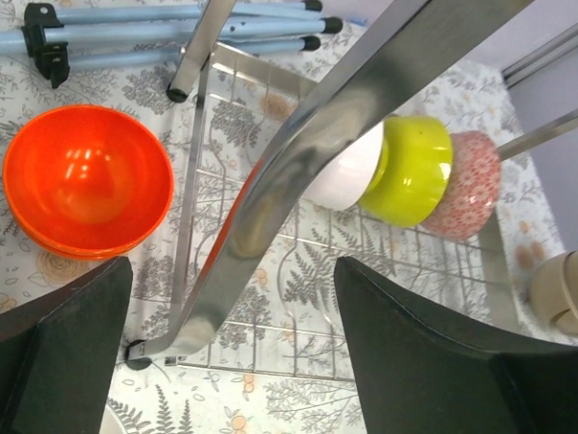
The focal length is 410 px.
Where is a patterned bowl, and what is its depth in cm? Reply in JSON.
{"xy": [455, 222], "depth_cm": 39.1}
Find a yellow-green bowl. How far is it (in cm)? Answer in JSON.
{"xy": [404, 194], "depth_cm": 36.3}
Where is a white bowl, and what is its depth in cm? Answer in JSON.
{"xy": [336, 189], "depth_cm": 34.4}
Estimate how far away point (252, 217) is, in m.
0.15
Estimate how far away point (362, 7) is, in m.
0.60
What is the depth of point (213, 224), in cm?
39.9
